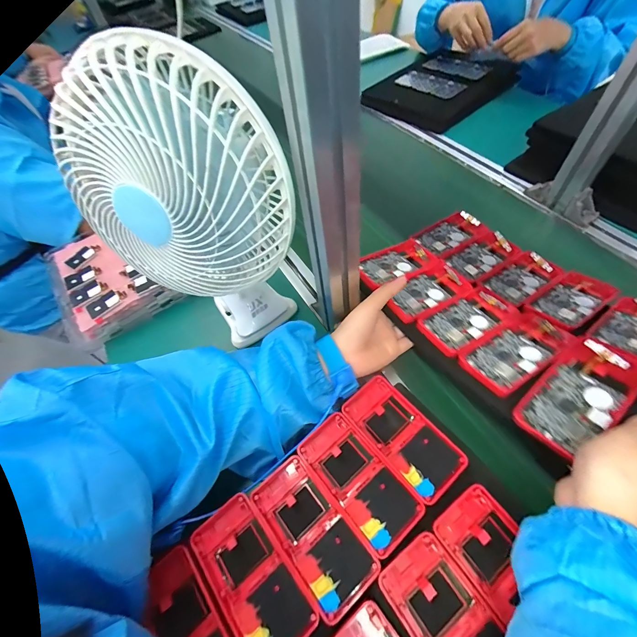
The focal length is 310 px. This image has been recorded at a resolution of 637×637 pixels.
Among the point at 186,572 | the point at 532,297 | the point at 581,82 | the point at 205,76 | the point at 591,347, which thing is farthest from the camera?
the point at 581,82

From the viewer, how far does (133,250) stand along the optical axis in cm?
28.5

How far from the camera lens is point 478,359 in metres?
0.352

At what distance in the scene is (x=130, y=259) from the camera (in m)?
0.299

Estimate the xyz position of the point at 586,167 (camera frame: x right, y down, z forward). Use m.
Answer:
(0.409, -0.230, 0.478)

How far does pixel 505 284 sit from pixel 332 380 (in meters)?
0.286

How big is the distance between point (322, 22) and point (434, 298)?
314 mm

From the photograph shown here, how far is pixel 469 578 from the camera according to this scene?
26.4cm

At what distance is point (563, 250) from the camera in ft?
1.842

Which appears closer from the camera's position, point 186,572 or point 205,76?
point 205,76

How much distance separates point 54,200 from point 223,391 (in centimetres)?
48.8

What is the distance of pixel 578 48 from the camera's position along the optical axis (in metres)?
0.743

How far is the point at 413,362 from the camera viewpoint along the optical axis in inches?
15.87

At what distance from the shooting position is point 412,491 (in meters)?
0.298

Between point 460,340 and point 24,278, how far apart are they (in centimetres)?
85.9

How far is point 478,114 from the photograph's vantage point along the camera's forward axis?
2.448 ft

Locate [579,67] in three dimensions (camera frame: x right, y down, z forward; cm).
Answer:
(64.0, -61.6, 77.0)

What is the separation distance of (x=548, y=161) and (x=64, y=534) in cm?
84.9

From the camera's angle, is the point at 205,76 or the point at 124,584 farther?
the point at 124,584

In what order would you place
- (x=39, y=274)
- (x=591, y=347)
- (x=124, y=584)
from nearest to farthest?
(x=124, y=584) → (x=591, y=347) → (x=39, y=274)

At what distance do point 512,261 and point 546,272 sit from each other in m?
0.046

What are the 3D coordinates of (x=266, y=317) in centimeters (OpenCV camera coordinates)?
(-7.4, -0.2, 44.7)
